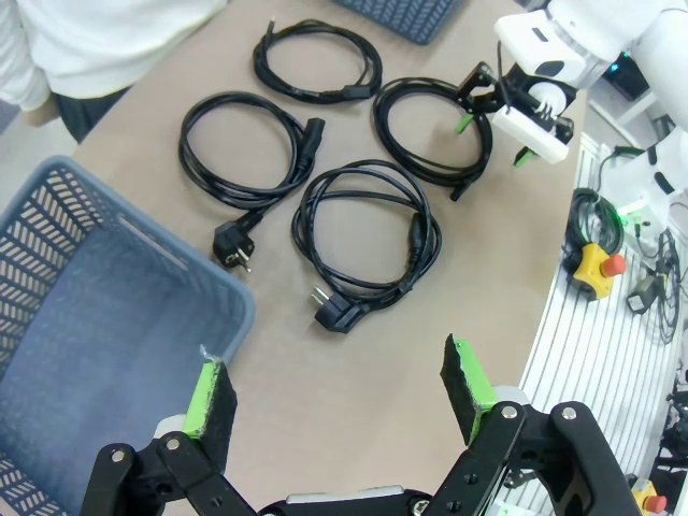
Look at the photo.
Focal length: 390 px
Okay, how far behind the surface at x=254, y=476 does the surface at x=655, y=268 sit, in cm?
37.8 cm

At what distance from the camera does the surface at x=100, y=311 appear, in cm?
33.6 cm

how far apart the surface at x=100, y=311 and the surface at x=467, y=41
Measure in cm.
66.4 cm

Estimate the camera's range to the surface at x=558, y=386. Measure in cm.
58.7 cm

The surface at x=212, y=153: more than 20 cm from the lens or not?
yep

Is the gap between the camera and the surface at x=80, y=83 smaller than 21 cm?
nope

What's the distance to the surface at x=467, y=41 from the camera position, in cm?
56.9 cm

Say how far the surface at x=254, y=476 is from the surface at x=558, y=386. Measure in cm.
52.5 cm

